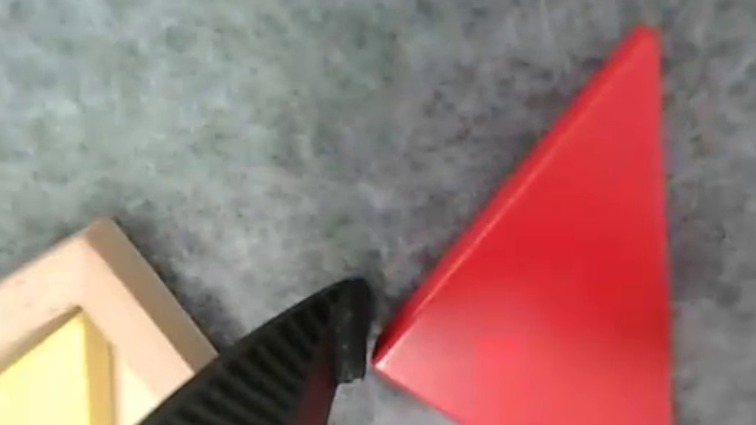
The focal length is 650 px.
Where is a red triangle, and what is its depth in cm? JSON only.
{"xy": [532, 337], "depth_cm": 10.4}
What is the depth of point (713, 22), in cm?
9.0
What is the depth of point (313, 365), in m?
0.10
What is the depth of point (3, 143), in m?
0.11
